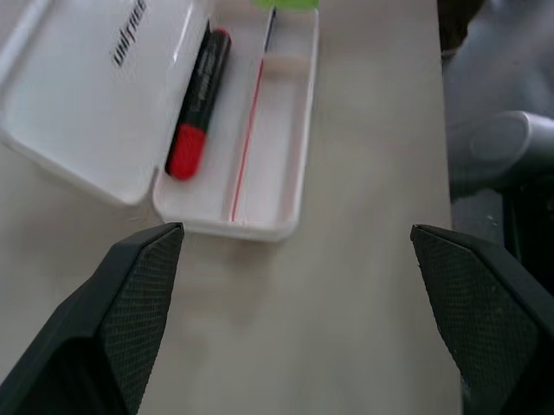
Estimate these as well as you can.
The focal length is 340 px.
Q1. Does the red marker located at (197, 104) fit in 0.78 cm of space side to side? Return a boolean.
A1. False

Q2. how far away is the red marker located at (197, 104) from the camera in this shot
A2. Roughly 22.6 cm.

